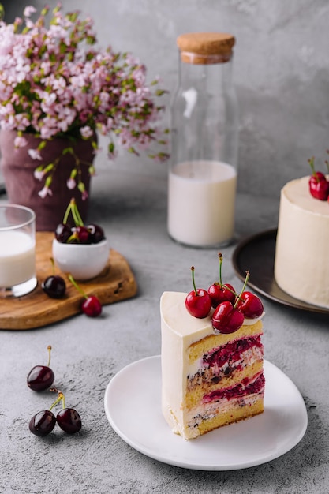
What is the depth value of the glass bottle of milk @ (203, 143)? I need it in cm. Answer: about 141 centimetres
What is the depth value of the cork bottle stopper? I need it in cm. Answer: about 131 centimetres
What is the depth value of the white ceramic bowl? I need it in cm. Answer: about 127 centimetres
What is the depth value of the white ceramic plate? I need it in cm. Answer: about 103 centimetres
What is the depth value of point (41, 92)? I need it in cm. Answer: about 131 centimetres
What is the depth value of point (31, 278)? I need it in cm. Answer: about 127 centimetres
